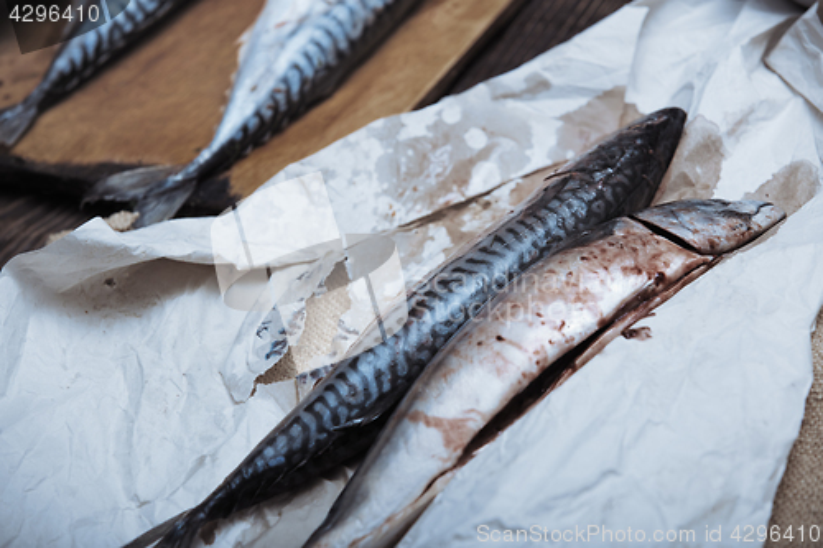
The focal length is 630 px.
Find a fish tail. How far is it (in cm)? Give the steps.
Location: (145, 191)
Edge pixels: (86, 193), (193, 191)
Apparent size = sqrt((193 - 86)**2 + (193 - 191)**2) = 107 px
True size ~ 5.8 cm
Distance = focal length * true size / apparent size = 630 * 5.8 / 107 = 34.1 cm
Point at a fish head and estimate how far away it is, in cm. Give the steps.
Location: (711, 222)
Edge pixels: (634, 218), (784, 218)
Apparent size = 784 - 634 = 150 px
True size ~ 6.1 cm
Distance = focal length * true size / apparent size = 630 * 6.1 / 150 = 25.6 cm
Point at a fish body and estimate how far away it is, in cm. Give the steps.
Location: (446, 311)
Edge pixels: (160, 543), (683, 114)
Apparent size = sqrt((683 - 160)**2 + (543 - 114)**2) = 676 px
True size ~ 27.7 cm
Distance = focal length * true size / apparent size = 630 * 27.7 / 676 = 25.8 cm
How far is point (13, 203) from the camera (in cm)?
36.0
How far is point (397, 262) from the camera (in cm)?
30.9
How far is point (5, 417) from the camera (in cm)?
24.9
